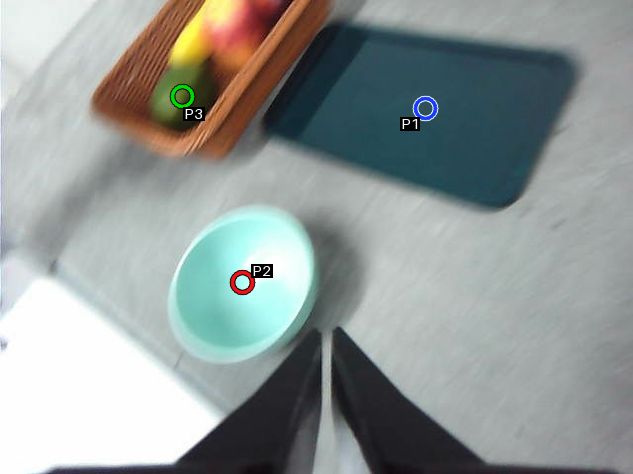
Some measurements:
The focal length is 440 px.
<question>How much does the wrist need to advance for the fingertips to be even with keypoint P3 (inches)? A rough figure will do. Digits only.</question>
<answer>16</answer>
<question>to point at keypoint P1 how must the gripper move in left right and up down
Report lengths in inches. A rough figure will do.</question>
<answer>right by 4, up by 1</answer>
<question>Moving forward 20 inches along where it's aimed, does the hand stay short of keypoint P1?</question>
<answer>no</answer>
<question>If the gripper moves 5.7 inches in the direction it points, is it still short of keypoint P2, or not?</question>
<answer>yes</answer>
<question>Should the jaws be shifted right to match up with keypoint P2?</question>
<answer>no</answer>
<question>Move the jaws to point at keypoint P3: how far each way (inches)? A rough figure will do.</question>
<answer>left by 6, up by 2</answer>
